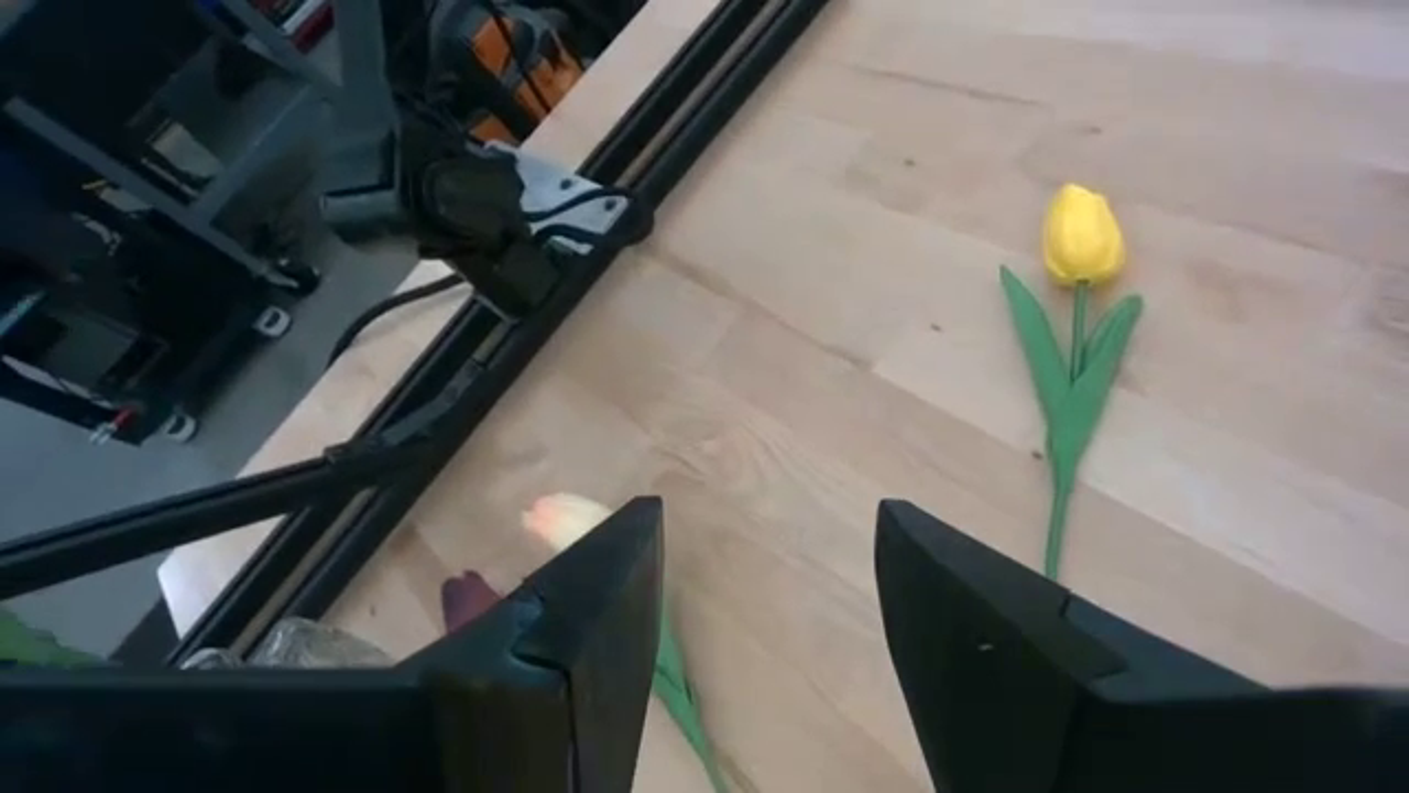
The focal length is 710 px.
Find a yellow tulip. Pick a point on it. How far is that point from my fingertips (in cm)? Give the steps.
Where the fingertips would meet: at (777, 521), depth ≈ 10.9 cm
Yellow tulip: at (1084, 243), depth ≈ 32.2 cm
Forward = object depth - fingertip depth = 32.2 - 10.9 = 21.3 cm
Right of the fingertips ≈ 16.1 cm
Down from the fingertips ≈ -9.0 cm
Total distance = sqrt(forward^2 + right^2 + down^2) = sqrt(21.3^2 + 16.1^2 + (-9.0)^2) = 28.2 cm
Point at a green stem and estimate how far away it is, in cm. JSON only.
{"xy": [1084, 287], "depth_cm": 33.5}
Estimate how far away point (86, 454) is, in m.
2.445
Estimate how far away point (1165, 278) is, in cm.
32.5
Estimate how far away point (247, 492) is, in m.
0.397
